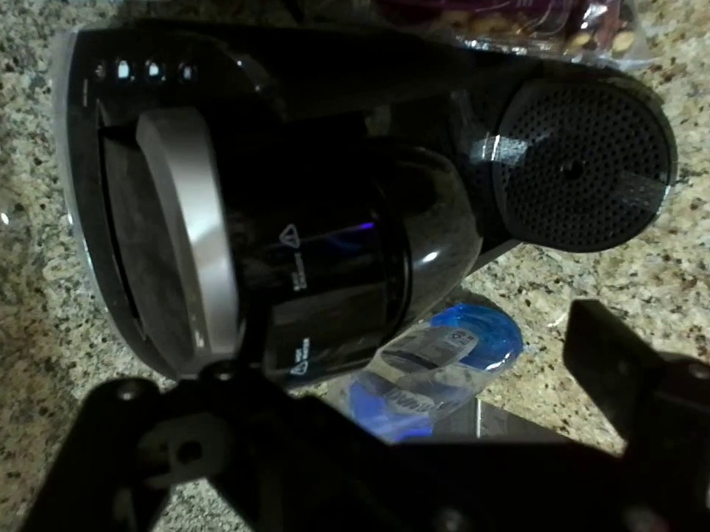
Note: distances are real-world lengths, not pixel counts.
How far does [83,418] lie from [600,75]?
0.399m

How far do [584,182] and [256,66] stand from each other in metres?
0.260

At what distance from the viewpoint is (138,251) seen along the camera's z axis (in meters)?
0.254

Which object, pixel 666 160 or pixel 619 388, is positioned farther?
pixel 666 160

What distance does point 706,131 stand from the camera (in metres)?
0.366

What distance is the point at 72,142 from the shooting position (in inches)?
11.01

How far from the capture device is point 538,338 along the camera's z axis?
19.48 inches

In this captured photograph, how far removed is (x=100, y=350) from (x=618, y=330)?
0.453m

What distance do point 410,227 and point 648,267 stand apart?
0.913 ft

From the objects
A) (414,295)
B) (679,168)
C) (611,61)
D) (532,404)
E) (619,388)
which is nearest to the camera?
(619,388)

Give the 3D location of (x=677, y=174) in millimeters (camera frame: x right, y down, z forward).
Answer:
(218, -63, 384)

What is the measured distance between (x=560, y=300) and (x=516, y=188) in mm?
109

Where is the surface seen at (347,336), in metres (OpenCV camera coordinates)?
(-0.003, 0.028, 0.218)

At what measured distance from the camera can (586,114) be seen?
14.96 inches

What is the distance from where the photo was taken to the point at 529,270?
482 millimetres

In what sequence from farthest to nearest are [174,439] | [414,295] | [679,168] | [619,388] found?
[679,168] > [414,295] > [619,388] > [174,439]

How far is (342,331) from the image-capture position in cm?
21.4

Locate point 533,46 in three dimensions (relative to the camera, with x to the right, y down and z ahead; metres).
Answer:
(0.110, -0.136, 0.345)

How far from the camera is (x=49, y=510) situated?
7.6cm

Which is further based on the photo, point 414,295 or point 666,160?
point 666,160

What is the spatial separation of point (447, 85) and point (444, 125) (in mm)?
56

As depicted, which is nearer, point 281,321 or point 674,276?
point 281,321

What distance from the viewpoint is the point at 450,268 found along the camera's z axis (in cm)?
24.2
